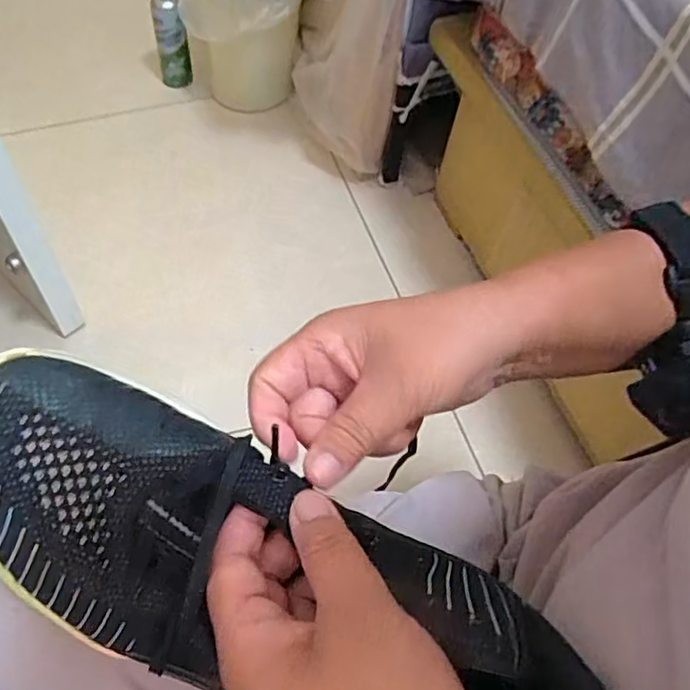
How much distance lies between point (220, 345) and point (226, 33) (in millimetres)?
573

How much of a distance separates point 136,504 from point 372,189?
970 mm

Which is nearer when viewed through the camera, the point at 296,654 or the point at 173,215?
the point at 296,654

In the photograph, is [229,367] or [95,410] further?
[229,367]

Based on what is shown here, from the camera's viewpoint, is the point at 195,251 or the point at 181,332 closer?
the point at 181,332

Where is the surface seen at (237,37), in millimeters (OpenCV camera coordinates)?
(-207, -529, 1099)

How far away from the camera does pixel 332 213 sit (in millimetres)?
1083

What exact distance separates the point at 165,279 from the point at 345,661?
2.781 feet

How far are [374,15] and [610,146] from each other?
50.8cm

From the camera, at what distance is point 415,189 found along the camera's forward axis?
1.133 m

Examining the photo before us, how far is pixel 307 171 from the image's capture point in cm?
112.5

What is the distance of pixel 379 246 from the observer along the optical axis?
3.410ft

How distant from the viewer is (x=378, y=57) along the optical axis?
95.8 cm

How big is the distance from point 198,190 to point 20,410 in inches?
36.31

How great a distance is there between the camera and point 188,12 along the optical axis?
3.501ft

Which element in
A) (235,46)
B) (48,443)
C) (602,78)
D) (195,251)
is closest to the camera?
(48,443)

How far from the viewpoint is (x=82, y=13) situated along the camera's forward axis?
5.205ft

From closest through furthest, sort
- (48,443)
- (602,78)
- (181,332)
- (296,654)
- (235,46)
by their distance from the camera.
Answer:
(296,654)
(48,443)
(602,78)
(181,332)
(235,46)

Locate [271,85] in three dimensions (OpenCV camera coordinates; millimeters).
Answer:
(-160, -483, 1194)

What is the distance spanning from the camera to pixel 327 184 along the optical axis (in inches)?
43.94

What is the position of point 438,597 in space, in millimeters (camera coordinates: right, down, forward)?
(31, 92, 208)

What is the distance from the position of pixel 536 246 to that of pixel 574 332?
577 mm

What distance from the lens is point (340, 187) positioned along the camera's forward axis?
3.653ft
